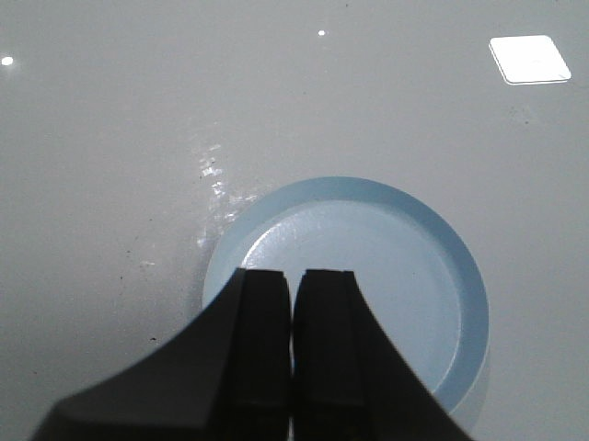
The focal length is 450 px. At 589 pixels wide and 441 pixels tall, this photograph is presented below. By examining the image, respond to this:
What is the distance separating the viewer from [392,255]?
0.33 metres

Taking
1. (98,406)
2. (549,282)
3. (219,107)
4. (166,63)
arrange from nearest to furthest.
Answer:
(98,406) → (549,282) → (219,107) → (166,63)

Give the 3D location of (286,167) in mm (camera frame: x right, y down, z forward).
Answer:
(-7, -27, 379)

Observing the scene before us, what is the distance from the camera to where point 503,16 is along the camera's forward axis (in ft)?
1.61

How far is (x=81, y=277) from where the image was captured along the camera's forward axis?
12.73 inches

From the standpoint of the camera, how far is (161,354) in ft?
0.25

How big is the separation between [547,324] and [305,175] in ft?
0.67

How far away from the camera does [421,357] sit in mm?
293

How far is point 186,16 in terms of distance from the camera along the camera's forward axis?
0.49 meters

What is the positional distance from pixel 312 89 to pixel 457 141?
0.14 meters

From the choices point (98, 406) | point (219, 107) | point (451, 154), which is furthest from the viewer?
point (219, 107)

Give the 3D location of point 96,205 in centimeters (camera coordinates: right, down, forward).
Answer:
(-15.7, 0.4, 35.8)

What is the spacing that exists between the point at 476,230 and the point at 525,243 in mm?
35

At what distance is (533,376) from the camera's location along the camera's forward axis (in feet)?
0.94

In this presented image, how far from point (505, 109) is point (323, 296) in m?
0.38

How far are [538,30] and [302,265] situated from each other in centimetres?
36.8

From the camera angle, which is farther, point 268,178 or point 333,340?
point 268,178

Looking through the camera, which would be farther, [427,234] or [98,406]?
[427,234]

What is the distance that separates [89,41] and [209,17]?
4.97 inches

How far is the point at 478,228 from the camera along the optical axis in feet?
1.14

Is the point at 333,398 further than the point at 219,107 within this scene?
No

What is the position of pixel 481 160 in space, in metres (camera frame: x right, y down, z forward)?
(0.157, -0.034, 0.382)

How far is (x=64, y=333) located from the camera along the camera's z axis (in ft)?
0.99
